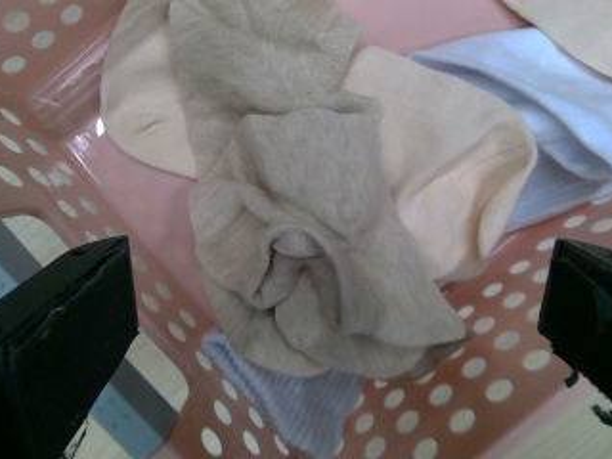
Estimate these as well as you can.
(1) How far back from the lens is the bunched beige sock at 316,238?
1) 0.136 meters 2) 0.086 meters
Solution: 1) 0.136 meters
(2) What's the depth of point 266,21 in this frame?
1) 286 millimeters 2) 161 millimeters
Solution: 2) 161 millimeters
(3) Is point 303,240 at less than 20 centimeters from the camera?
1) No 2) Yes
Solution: 2) Yes
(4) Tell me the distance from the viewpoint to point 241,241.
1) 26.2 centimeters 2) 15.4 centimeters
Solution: 2) 15.4 centimeters
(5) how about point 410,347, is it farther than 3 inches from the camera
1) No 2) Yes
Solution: 2) Yes
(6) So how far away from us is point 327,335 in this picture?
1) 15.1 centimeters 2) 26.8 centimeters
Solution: 1) 15.1 centimeters
